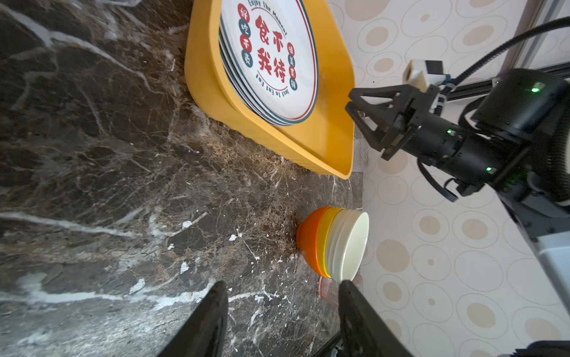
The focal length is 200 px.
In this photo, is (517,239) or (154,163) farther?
(517,239)

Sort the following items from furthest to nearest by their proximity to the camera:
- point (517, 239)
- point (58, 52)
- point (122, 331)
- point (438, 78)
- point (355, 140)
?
1. point (517, 239)
2. point (355, 140)
3. point (438, 78)
4. point (122, 331)
5. point (58, 52)

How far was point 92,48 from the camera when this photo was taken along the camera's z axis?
0.146 meters

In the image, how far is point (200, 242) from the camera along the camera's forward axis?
21.2 centimetres

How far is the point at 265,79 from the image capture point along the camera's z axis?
25.7 centimetres

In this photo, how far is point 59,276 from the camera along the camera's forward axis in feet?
0.429

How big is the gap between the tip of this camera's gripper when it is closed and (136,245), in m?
0.140

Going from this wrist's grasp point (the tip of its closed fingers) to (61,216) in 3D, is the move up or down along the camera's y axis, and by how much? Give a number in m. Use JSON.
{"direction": "up", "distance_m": 0.028}

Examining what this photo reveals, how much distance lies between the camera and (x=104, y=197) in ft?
0.492

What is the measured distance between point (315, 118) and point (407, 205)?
0.532 metres

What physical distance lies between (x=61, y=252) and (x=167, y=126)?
114 millimetres

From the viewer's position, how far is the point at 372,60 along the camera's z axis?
0.644m

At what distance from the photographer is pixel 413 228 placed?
702mm

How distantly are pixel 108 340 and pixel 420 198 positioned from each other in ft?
2.762

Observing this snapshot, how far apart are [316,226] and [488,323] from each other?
65.4 cm

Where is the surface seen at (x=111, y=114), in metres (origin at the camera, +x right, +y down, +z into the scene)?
(-0.132, -0.046, 0.154)

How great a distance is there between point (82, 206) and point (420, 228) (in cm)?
84.3

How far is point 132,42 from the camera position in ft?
0.547

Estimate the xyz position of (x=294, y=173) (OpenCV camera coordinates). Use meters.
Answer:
(0.023, -0.008, 0.368)

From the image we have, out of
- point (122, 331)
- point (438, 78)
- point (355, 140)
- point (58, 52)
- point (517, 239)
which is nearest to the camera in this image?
point (58, 52)

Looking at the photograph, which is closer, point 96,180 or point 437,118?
point 96,180

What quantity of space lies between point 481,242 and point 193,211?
2.665 ft

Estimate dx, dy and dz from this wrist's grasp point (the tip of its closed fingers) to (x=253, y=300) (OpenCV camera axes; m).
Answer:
(-0.039, 0.105, 0.179)

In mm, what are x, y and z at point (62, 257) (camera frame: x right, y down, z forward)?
(-146, 49, 132)

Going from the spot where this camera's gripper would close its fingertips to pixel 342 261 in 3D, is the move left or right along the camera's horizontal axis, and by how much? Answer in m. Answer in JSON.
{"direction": "right", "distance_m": 0.085}

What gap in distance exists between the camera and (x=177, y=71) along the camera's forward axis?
0.644ft

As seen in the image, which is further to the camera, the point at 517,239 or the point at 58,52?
the point at 517,239
